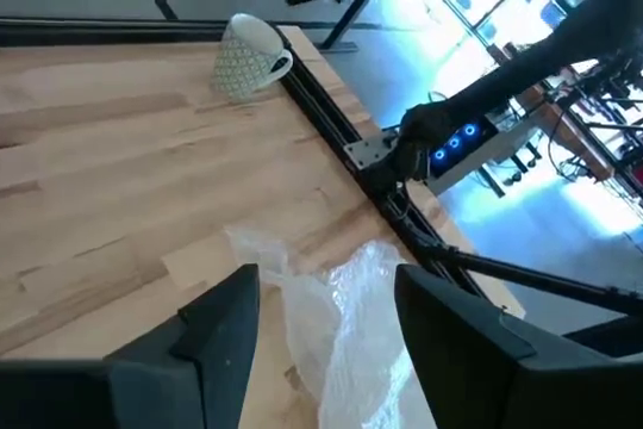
The white handle at x=286, y=54 sits 58 cm from the camera.
The width across the mug at x=251, y=53 works out to 11 cm.
